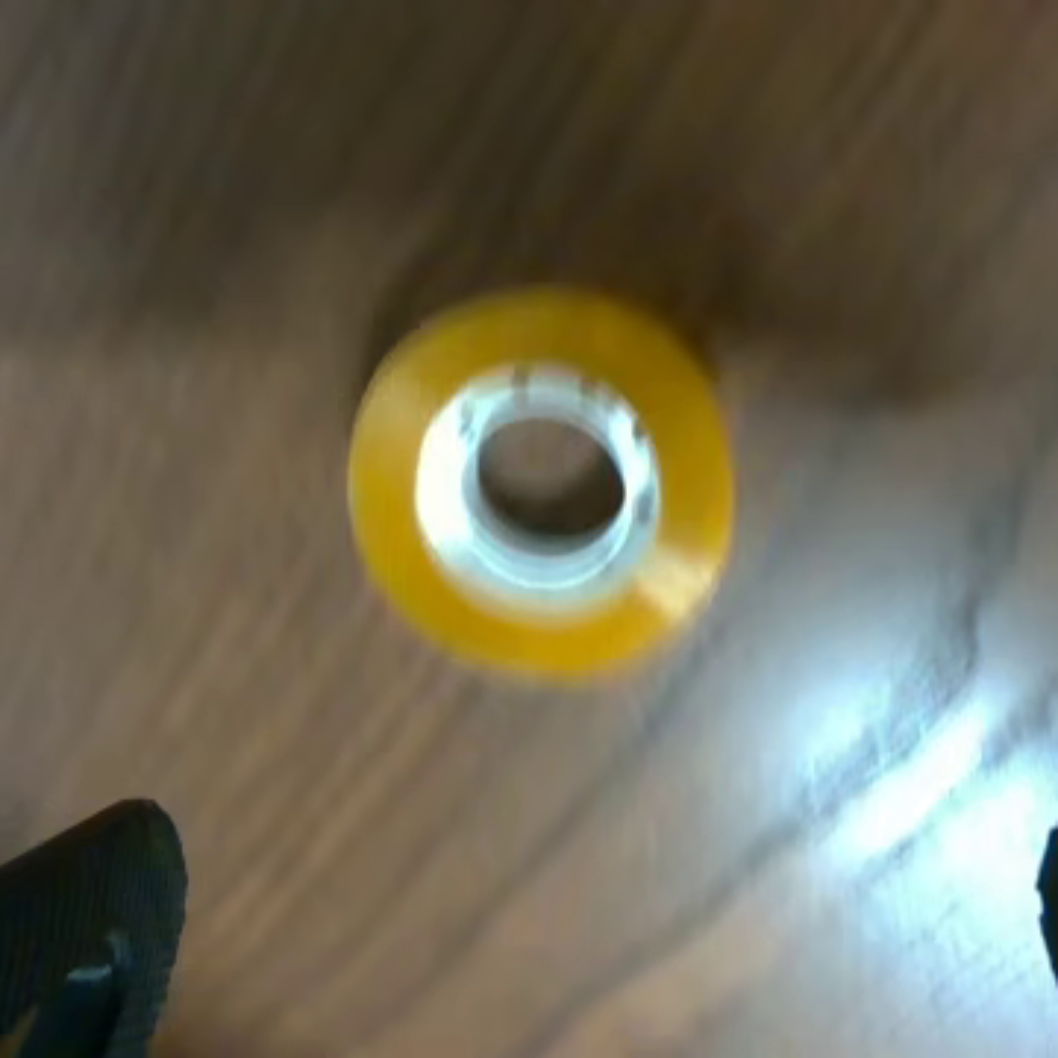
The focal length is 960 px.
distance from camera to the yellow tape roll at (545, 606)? 0.141m.
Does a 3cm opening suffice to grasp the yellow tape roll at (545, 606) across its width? No
